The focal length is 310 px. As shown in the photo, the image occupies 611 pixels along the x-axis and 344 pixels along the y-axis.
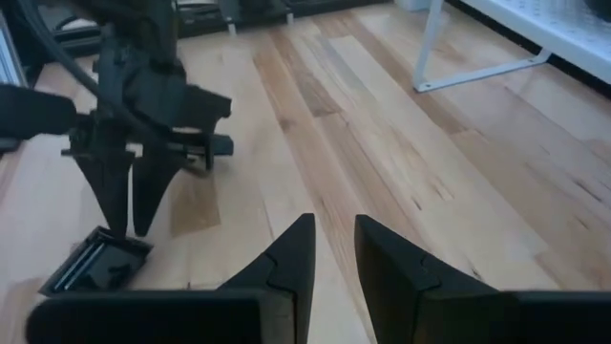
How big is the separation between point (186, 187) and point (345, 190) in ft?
0.536

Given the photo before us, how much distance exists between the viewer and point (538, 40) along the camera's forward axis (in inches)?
9.21

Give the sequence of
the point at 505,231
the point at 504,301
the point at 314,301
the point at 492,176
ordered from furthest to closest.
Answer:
the point at 492,176
the point at 505,231
the point at 314,301
the point at 504,301

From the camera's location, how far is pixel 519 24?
9.66 inches

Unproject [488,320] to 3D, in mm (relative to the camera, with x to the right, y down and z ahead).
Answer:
(24, 19, 40)

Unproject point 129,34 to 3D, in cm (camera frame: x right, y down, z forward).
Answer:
(-13.5, -10.7, 23.8)

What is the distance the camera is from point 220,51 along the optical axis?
51.2 cm

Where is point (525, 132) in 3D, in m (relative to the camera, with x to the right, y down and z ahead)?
(0.252, -0.047, 0.354)

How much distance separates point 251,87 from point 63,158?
24.4 cm

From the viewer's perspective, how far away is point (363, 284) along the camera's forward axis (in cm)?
9.5

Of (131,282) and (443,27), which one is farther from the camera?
(443,27)

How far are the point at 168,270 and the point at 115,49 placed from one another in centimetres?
18.3

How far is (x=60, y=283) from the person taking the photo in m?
0.249

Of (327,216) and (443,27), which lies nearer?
(327,216)

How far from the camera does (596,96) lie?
0.392 m

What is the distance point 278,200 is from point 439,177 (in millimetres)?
165

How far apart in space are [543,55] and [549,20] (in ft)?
0.929

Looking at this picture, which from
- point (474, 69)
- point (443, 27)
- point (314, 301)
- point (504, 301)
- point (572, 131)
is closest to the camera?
point (504, 301)

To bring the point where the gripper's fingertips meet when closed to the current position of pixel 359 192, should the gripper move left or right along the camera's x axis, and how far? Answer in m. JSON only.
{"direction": "right", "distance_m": 0.043}

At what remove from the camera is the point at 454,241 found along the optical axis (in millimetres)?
269

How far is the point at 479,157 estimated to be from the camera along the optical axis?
332 mm

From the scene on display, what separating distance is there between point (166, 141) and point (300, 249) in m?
0.222

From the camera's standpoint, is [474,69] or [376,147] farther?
[474,69]

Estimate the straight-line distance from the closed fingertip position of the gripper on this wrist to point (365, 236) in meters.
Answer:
0.020

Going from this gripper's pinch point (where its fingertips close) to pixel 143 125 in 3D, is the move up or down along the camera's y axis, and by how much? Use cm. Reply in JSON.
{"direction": "up", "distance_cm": 5.6}

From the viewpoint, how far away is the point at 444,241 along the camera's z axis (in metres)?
0.270

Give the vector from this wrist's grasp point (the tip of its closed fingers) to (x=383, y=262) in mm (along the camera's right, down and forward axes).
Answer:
(9, 3, -32)
